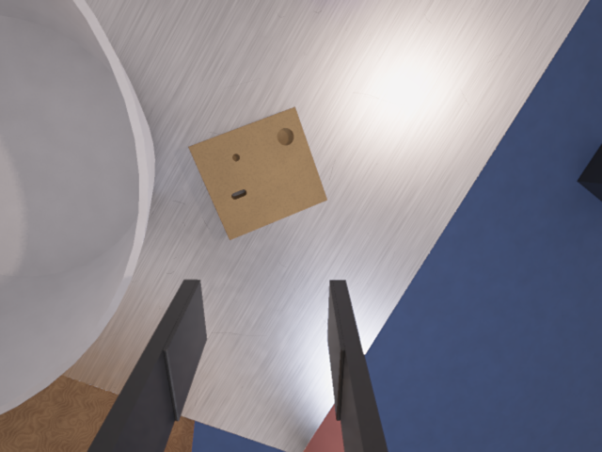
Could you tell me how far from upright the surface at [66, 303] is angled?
9°
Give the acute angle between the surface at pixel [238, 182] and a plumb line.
90°
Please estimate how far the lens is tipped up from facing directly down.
17°
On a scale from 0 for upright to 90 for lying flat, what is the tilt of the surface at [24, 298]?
9°
